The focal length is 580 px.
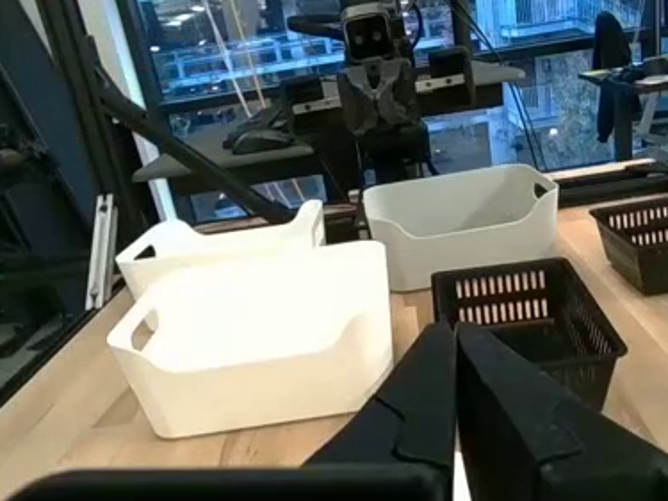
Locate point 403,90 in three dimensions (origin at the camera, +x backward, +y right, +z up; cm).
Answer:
(-54.7, 6.8, 15.4)

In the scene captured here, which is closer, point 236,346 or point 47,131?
point 236,346

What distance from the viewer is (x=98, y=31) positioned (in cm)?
354.8

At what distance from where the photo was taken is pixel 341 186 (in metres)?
1.14

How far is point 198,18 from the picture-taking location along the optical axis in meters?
3.67

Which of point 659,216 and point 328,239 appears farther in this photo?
point 328,239

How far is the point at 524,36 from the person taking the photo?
11.156ft

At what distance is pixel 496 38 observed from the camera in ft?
11.26

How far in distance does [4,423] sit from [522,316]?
1.434ft

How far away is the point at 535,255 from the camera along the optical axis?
1.873 feet

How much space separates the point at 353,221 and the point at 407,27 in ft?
0.92

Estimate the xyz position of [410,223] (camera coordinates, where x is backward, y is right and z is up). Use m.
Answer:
(-0.694, 0.095, 0.033)

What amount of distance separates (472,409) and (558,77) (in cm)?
375.9

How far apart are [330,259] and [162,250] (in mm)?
253

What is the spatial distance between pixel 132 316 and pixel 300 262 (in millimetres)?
140

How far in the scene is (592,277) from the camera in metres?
0.54

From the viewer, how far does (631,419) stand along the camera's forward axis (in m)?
0.34

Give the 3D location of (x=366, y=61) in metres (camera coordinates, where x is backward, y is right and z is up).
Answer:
(-0.603, 0.035, 0.199)

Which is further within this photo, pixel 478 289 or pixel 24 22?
pixel 24 22

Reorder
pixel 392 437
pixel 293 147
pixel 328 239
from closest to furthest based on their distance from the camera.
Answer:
pixel 392 437, pixel 328 239, pixel 293 147

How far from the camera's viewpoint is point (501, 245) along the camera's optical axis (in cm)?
56.4

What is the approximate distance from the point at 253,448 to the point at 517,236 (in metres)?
0.32

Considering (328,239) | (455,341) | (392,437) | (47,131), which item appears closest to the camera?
(392,437)
